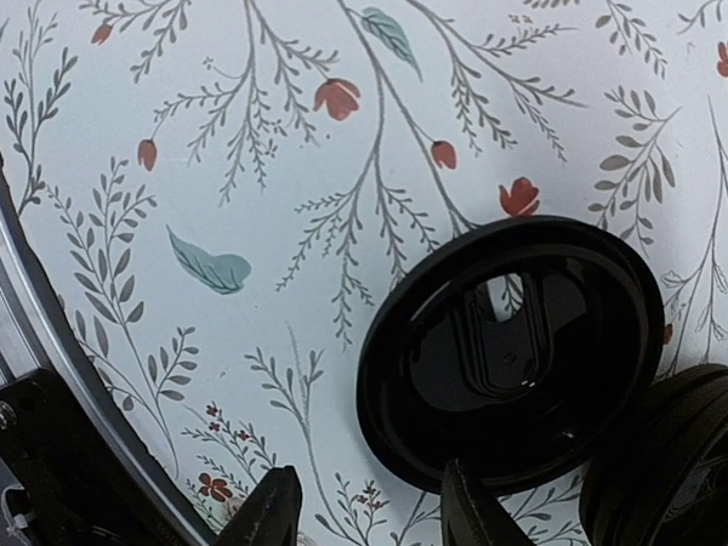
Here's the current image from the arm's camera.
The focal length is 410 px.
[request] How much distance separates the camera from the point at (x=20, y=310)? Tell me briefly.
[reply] The point at (x=20, y=310) appears at a camera distance of 12 centimetres.
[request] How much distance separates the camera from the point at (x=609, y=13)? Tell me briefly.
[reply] The point at (x=609, y=13) appears at a camera distance of 9 centimetres.
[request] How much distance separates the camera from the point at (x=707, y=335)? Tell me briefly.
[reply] The point at (x=707, y=335) appears at a camera distance of 12 centimetres.
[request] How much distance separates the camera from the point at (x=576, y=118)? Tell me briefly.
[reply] The point at (x=576, y=118) appears at a camera distance of 10 centimetres.
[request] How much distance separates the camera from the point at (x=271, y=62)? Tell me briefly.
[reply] The point at (x=271, y=62) appears at a camera distance of 10 centimetres.
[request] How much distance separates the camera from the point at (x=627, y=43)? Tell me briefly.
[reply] The point at (x=627, y=43) appears at a camera distance of 10 centimetres.
